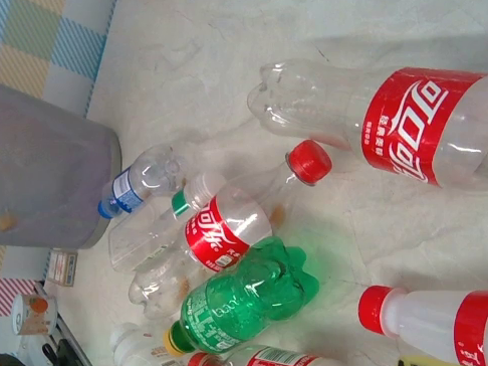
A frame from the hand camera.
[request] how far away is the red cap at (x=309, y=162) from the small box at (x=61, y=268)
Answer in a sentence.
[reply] They're about 523 millimetres apart.
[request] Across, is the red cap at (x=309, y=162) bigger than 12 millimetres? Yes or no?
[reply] yes
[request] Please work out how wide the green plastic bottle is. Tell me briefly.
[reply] Looks like 54 millimetres.
